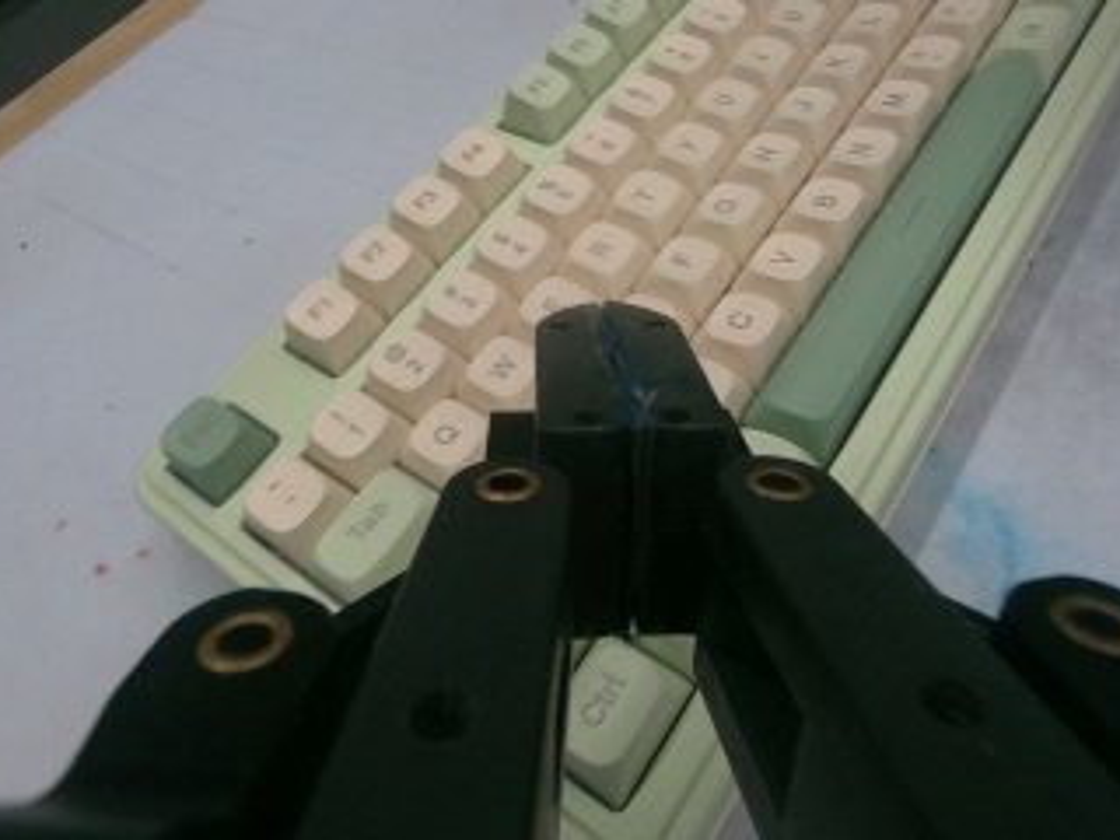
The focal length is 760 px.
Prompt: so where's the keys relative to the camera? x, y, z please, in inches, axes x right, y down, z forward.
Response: (0.3, -1.4, 6.8)

